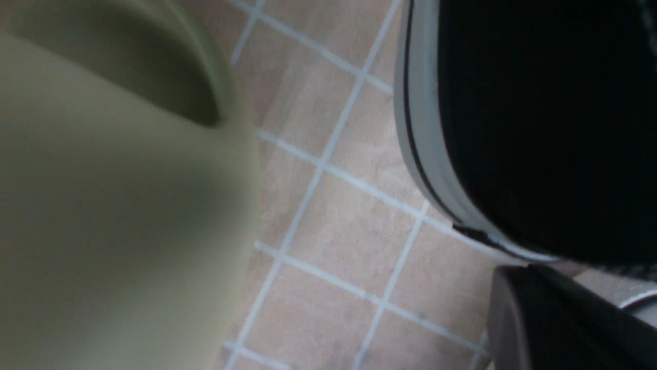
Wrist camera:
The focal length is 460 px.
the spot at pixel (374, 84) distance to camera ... 19 centimeters.
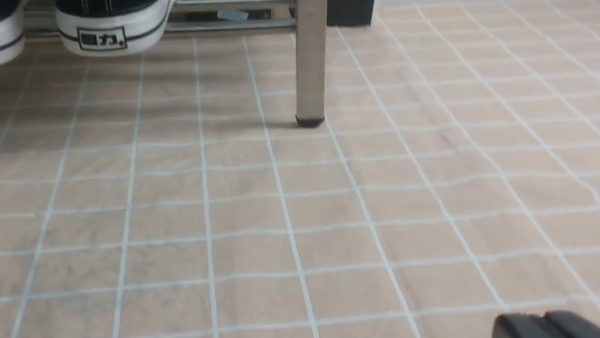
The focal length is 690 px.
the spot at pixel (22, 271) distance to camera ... 37 centimeters.
